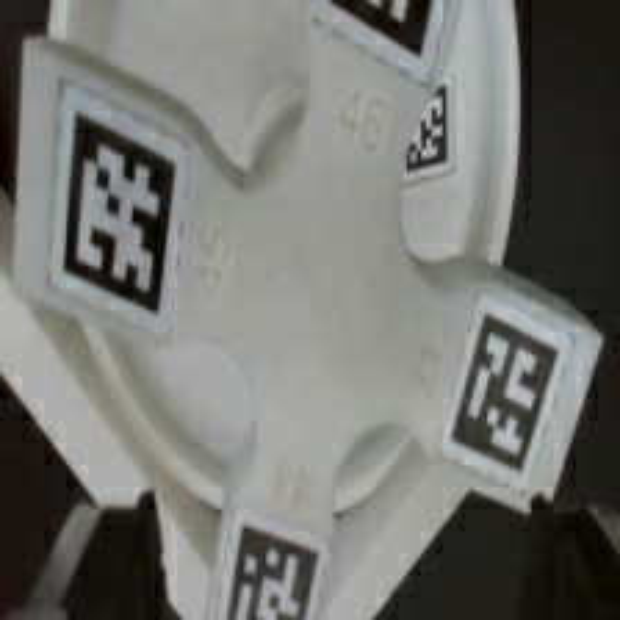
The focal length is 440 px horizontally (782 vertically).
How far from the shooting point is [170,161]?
8.8cm

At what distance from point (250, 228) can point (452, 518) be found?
0.206 m

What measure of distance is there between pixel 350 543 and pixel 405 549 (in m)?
0.029

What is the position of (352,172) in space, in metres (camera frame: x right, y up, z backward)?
(0.008, 0.016, -0.091)

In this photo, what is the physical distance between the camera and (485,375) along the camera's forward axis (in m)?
0.103

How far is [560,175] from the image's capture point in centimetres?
22.4

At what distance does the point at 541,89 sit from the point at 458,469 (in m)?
0.153

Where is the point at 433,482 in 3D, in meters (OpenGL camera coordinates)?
(0.058, -0.049, -0.215)

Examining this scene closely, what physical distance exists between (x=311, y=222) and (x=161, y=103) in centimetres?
3.3

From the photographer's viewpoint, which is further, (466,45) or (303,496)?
(466,45)

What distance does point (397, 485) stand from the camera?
0.730 feet

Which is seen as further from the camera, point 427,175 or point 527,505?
point 427,175

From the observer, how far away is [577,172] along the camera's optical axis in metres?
0.225

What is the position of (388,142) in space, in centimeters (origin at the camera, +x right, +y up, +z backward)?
(1.5, 1.9, -9.0)

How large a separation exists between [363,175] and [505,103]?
5.29 inches

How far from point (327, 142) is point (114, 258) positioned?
47mm

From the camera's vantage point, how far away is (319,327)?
98mm

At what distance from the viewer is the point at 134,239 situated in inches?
3.59

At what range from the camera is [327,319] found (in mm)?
98

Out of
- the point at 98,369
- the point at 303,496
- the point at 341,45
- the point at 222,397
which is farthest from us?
the point at 222,397

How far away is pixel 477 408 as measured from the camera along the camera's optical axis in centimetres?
10.5

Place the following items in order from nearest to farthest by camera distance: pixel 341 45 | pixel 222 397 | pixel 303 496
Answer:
pixel 341 45 → pixel 303 496 → pixel 222 397

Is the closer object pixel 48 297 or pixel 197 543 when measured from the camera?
pixel 48 297
